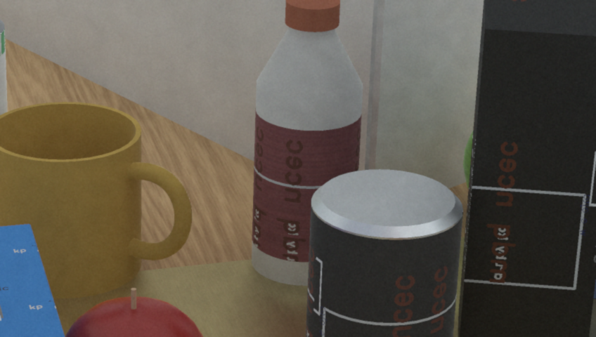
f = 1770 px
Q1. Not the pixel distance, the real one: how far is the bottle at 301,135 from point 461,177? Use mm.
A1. Roughly 208 mm.

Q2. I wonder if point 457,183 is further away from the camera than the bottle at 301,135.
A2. Yes.

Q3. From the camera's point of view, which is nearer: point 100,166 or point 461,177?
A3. Point 100,166.

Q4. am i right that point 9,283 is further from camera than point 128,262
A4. No.

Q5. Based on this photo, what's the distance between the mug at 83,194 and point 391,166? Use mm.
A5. Roughly 222 mm.

